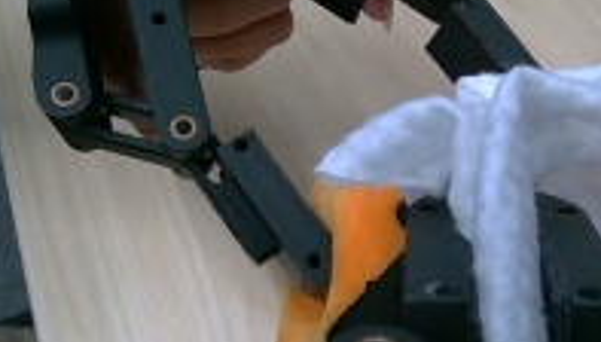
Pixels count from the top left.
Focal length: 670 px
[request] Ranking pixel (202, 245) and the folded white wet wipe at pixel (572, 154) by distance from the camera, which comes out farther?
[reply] pixel (202, 245)
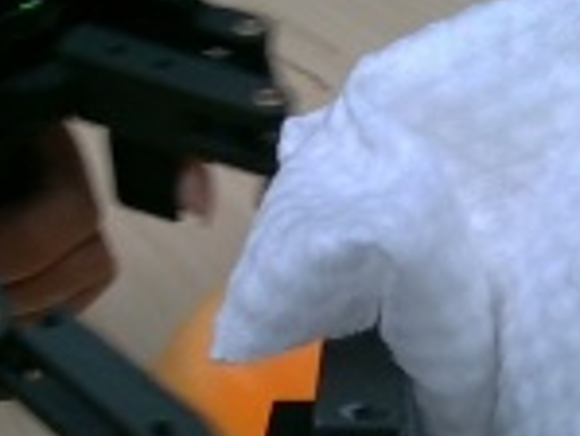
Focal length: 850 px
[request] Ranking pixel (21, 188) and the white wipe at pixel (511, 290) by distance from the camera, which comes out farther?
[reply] pixel (21, 188)
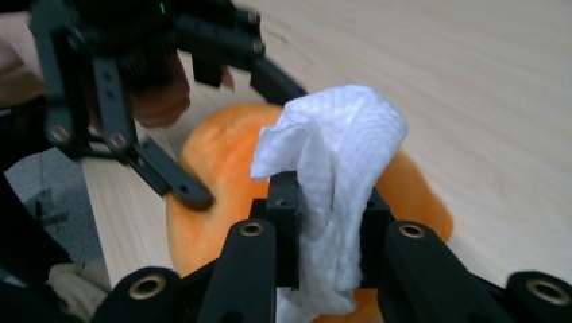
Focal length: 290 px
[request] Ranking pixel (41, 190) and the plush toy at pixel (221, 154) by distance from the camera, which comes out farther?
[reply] pixel (41, 190)
